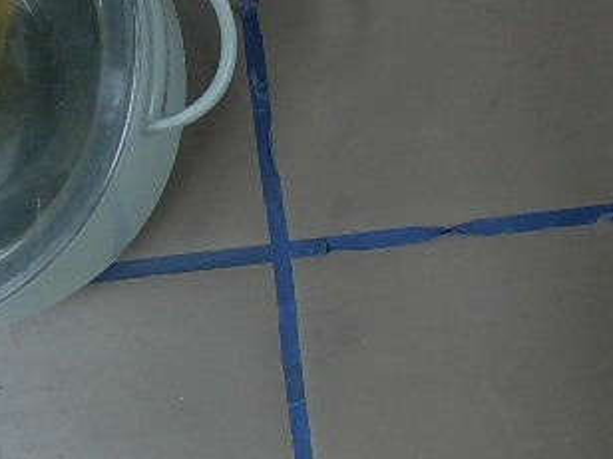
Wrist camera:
Less than 210 millimetres from the camera: is that where point (301, 384) is?
[A] Yes [B] No
Answer: [B]
Can you measure point (335, 320) to point (522, 303)?
[A] 103 millimetres [B] 71 millimetres
Answer: [A]
Please determine how far apart point (317, 14) and point (548, 171) are.
[A] 689 millimetres [B] 150 millimetres [C] 321 millimetres [D] 70 millimetres
Answer: [B]
Distance of point (335, 320) from the lens?
[A] 304 millimetres [B] 500 millimetres
Answer: [B]
does the camera sit more than 1000 millimetres from point (522, 303)
[A] No [B] Yes
Answer: [A]
